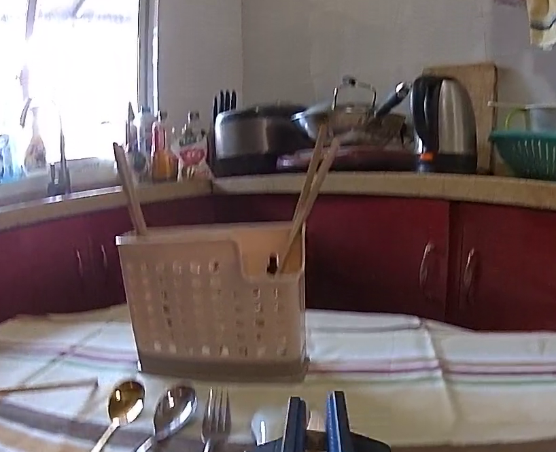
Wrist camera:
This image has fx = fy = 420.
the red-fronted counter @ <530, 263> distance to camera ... 59 cm.
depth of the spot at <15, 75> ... 135 cm.
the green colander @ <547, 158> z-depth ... 78 cm.
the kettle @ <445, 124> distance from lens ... 84 cm.
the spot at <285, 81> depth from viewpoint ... 177 cm.
